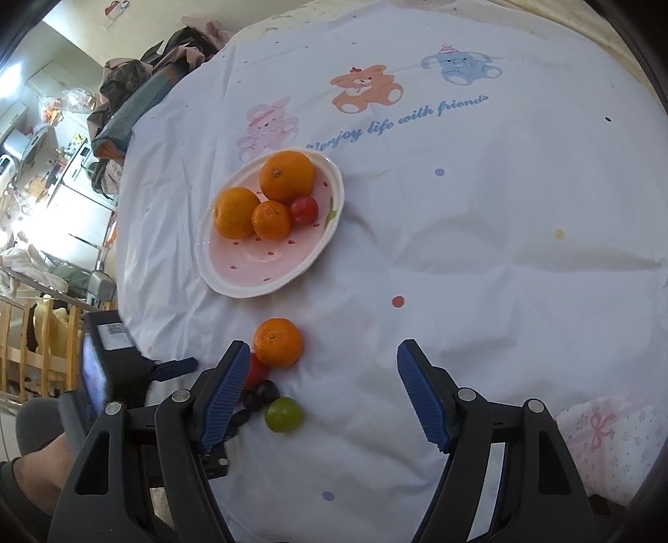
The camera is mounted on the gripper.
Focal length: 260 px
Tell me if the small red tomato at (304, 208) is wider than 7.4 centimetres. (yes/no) no
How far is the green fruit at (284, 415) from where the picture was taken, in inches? 7.3 inches
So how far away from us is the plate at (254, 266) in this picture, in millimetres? 285 millimetres
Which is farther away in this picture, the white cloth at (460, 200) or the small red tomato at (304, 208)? the small red tomato
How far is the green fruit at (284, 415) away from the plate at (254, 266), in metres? 0.166 metres
